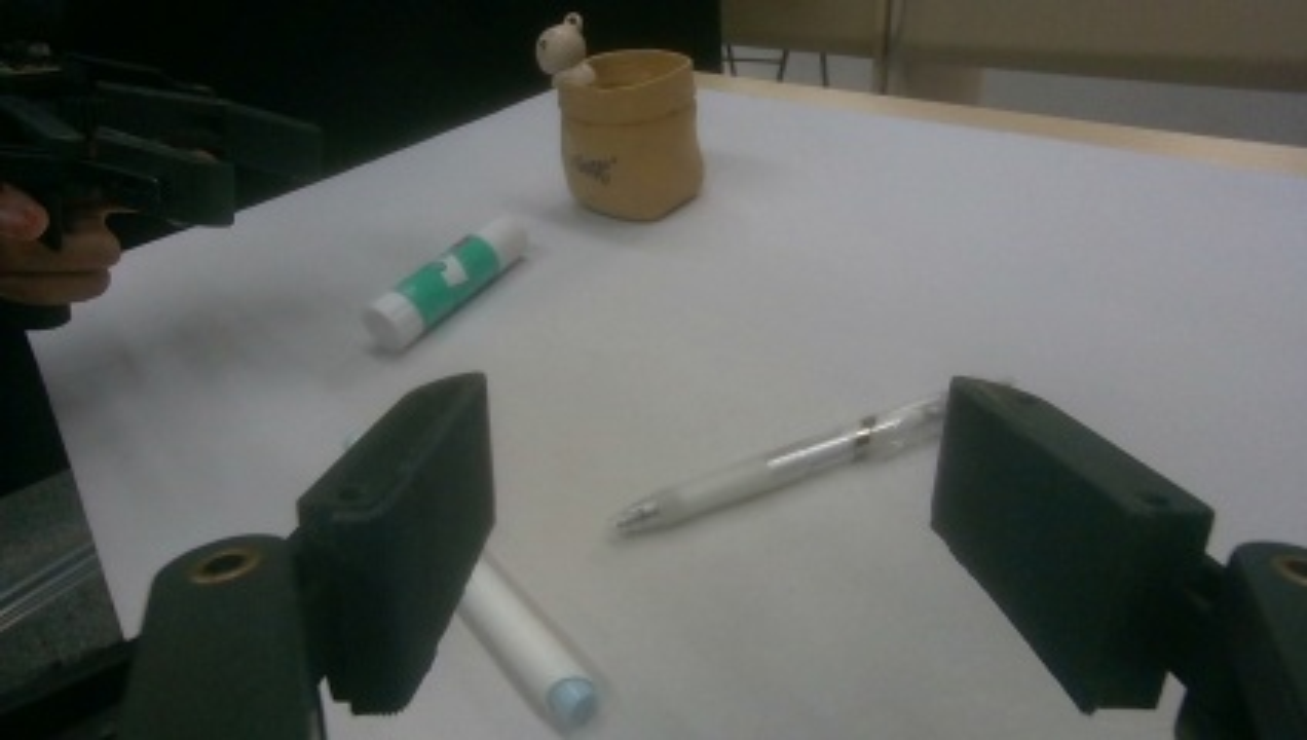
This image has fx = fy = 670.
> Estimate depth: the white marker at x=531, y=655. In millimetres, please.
The camera is 180 mm from the white marker at x=531, y=655.
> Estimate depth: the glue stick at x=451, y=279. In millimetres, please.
The camera is 330 mm from the glue stick at x=451, y=279.
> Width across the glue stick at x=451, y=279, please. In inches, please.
Approximately 0.9 in.
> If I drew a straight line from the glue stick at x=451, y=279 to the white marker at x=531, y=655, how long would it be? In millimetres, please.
~204 mm
